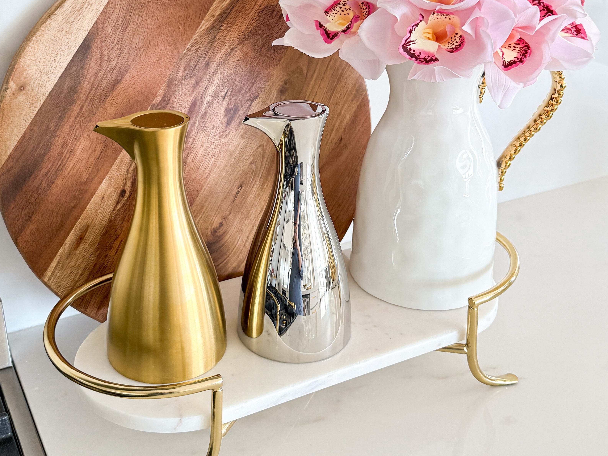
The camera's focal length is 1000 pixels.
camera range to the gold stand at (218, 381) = 80 cm
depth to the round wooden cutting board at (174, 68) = 96 cm
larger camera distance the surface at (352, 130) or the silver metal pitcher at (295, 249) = the surface at (352, 130)
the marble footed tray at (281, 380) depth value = 85 cm
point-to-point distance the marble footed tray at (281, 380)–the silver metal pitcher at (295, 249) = 11 cm
